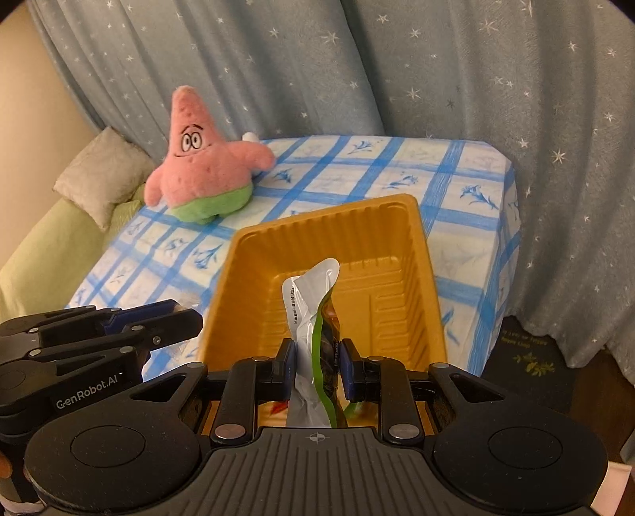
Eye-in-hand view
Along the camera's viewing axis, the spot at x=103, y=130 is 1122 mm out.
Seen from the camera, the spot at x=399, y=121 lies at a depth of 578 mm.
Out of the spot at x=507, y=131 and the spot at x=402, y=276, closest to the camera is the spot at x=402, y=276.
The distance separating the spot at x=103, y=130 and the spot at x=88, y=133 is roughly 227 mm.
The camera is separated from the spot at x=88, y=133 by 1194 mm.
In terms of distance to the camera, between the spot at x=110, y=226 and the spot at x=288, y=198 the larger belongs to the spot at x=110, y=226.
distance from the spot at x=288, y=198 to the spot at x=110, y=226 is roughly 1055 mm
